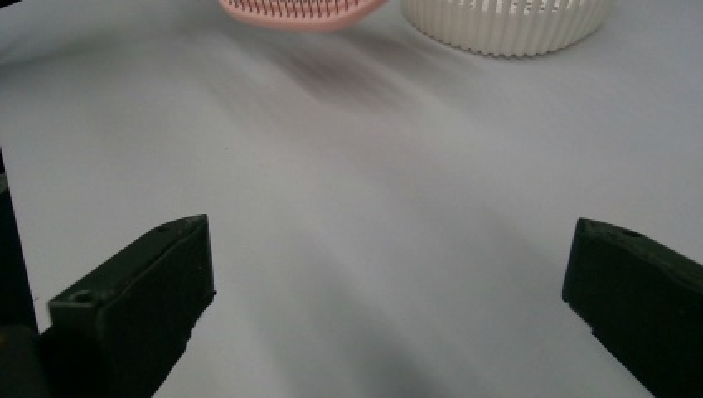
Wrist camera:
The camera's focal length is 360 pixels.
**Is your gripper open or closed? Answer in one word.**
Open

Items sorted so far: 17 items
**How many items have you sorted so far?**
I have sorted 17 items so far.

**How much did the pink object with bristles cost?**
I can't tell its price from the photo.

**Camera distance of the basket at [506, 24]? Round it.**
21 centimetres

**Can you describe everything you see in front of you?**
I see a pale, smooth surface with soft shadows across it, and the two dark jaws of my gripper at the left and right. At the top edge there is part of a pink brush with dark bristles, next to part of a white ribbed container.

